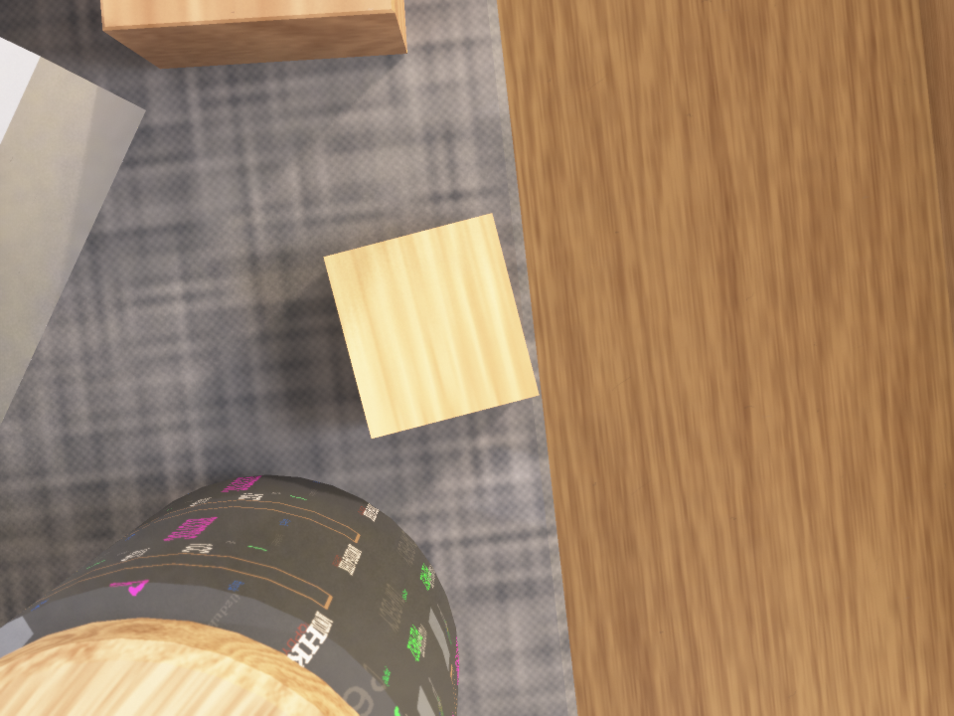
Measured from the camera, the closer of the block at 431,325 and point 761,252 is the block at 431,325.
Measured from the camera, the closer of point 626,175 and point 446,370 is point 446,370.
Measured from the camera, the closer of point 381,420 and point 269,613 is point 269,613.
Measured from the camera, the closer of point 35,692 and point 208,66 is point 35,692.
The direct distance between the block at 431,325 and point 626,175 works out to 95.8 cm.
